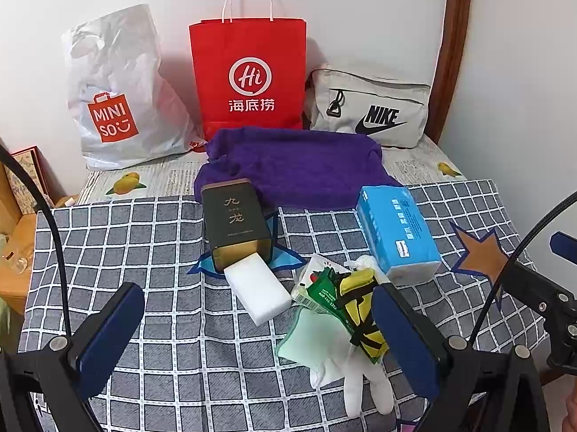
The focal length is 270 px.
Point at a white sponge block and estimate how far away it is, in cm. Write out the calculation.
Position in the image: (264, 298)
Opposite edges: (239, 299), (275, 276)
Apparent span = sqrt((275 - 239)^2 + (299 - 276)^2) = 43 px
Real span: about 5.2 cm
Distance from the camera = focal length * real span / apparent span = 270 * 5.2 / 43 = 32.7 cm
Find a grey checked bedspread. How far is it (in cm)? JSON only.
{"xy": [200, 396], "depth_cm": 23.9}
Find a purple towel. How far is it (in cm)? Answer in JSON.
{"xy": [296, 168], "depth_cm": 52.7}
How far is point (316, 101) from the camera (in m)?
0.581
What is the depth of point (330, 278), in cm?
30.4
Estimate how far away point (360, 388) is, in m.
0.237
